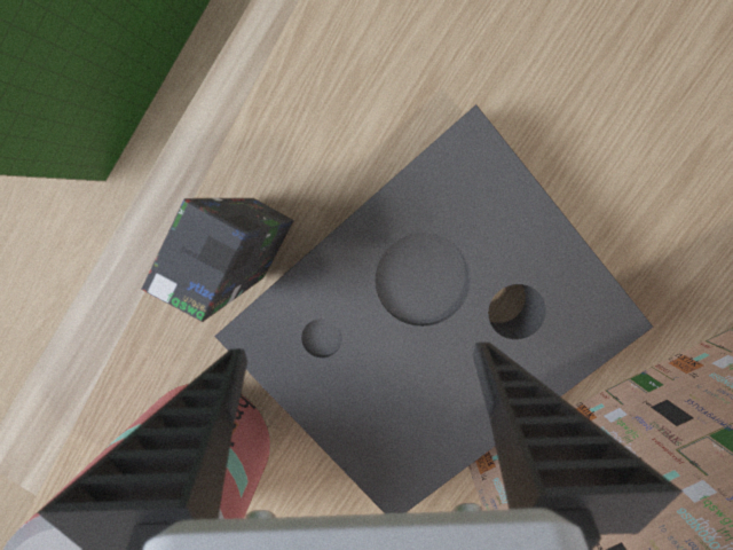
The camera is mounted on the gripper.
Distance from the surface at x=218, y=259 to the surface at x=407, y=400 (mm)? 121 mm
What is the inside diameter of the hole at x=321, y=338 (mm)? 20 mm
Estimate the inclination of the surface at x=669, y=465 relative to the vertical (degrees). 0 deg
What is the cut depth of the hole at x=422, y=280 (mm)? 5 mm
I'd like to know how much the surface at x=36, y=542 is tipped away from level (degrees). 1 deg
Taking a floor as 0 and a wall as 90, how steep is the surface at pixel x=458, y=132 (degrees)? 0 deg
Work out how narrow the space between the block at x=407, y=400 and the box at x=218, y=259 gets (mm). 6 mm
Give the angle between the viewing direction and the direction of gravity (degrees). 10 deg
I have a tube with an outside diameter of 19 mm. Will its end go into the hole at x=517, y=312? yes
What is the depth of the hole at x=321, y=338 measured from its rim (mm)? 4 mm
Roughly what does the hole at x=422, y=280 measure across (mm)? 46 mm
